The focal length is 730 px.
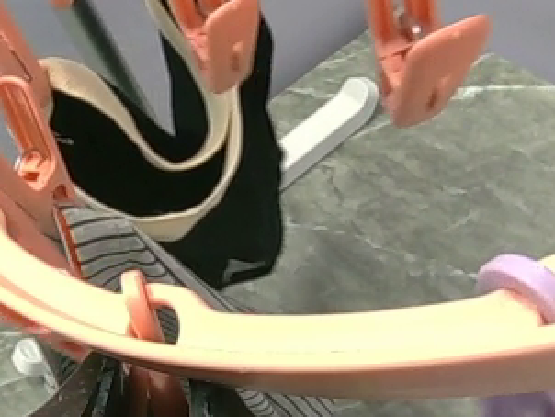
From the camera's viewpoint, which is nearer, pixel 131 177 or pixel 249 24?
pixel 249 24

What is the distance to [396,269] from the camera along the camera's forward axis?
1.771 ft

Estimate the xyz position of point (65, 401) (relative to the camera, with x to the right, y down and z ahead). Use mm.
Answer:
(-32, 29, 104)

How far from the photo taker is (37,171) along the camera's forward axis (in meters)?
0.205

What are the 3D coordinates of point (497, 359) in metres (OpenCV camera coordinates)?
(0.029, 0.020, 0.100)

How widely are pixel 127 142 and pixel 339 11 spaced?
0.499 meters

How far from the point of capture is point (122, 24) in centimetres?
58.7

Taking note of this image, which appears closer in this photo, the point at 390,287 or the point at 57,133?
the point at 57,133

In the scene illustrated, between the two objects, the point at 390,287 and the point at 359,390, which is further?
the point at 390,287

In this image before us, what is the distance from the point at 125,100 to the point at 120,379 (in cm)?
15.1

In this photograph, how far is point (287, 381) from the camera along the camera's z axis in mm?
109

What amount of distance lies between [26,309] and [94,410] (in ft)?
0.119

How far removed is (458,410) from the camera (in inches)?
18.18

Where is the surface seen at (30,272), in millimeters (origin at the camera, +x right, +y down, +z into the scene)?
(-50, 13, 140)

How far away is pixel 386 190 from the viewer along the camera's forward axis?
1.926 feet

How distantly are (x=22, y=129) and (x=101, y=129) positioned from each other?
0.034 meters

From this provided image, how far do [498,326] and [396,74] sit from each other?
0.086m

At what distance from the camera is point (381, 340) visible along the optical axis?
0.345 ft

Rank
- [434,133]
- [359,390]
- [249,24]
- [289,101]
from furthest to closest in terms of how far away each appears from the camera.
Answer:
[289,101] → [434,133] → [249,24] → [359,390]

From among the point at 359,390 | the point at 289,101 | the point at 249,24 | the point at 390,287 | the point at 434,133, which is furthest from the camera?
the point at 289,101

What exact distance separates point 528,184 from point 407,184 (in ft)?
0.284

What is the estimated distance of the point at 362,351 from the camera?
0.342 feet

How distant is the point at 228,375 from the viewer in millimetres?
111
